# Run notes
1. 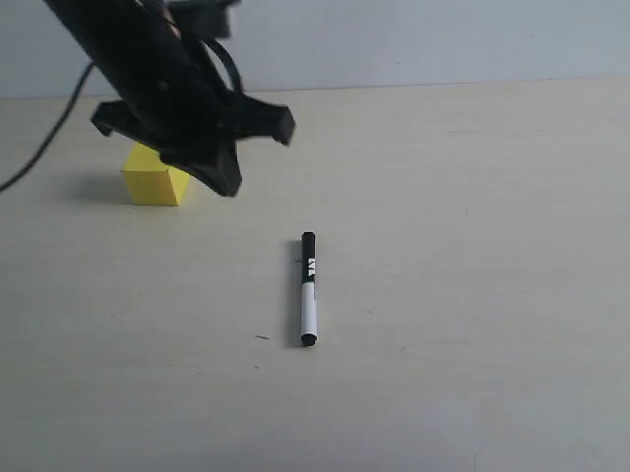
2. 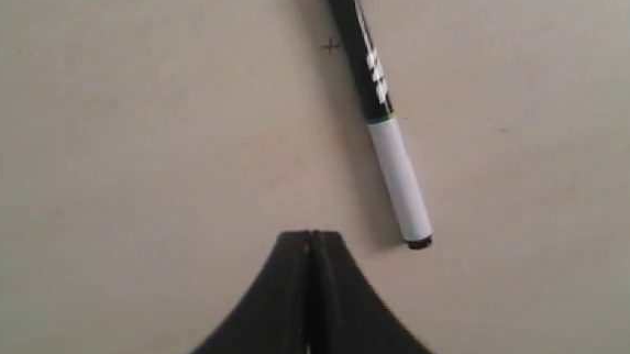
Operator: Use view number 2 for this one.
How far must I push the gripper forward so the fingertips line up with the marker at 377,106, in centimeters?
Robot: 16.3 cm.
